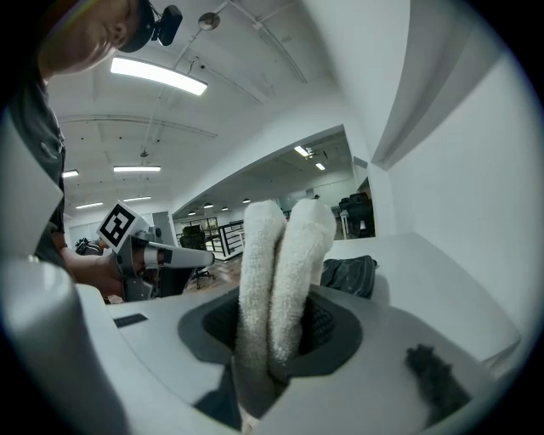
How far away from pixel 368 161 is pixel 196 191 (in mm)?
4514

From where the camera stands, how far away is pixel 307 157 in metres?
4.355

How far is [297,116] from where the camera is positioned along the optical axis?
1754mm

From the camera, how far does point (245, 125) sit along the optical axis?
7.783 feet

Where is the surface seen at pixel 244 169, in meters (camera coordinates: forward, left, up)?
(2.658, 0.652, 1.095)

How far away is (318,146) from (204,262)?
4.273m

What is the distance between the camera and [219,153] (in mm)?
2942

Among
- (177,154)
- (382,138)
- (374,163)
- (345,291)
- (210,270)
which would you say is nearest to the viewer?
(345,291)

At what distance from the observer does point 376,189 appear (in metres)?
1.296

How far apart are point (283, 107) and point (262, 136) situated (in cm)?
66.0

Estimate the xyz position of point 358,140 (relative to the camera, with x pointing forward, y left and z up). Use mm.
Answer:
(1317, -1078, 1013)

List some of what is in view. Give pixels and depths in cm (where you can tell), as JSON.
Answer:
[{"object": "backpack", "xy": [348, 274], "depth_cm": 38.0}, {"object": "cloth", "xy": [281, 271]}]

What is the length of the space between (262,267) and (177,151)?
482.3cm

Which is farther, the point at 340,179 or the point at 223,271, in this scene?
the point at 340,179

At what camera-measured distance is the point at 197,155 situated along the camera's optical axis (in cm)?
353.9

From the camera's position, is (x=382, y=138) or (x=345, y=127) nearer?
(x=382, y=138)

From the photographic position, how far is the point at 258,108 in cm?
211.2

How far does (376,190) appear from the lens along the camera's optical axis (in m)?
1.297
